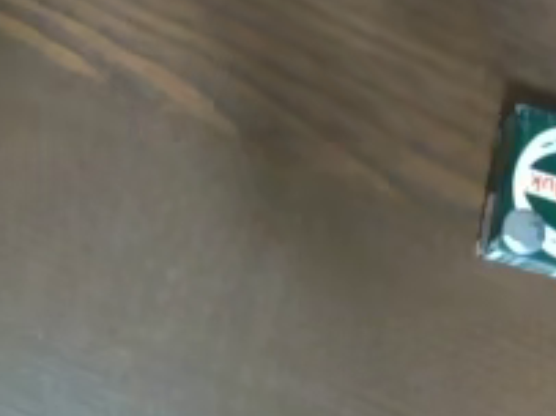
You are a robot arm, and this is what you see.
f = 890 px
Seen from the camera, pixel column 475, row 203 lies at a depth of 37.9 cm.
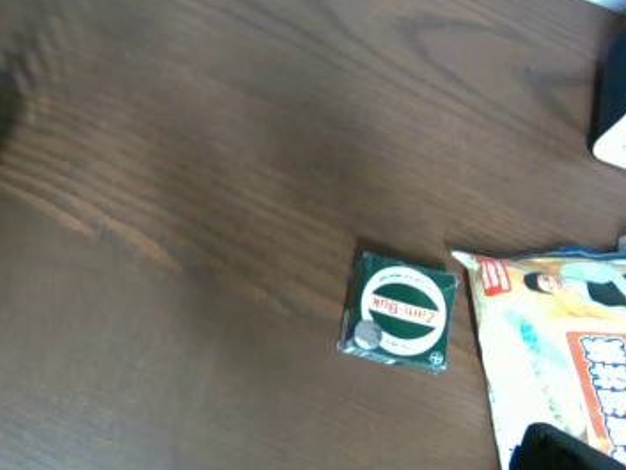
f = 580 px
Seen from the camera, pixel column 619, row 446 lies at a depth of 33.1 cm.
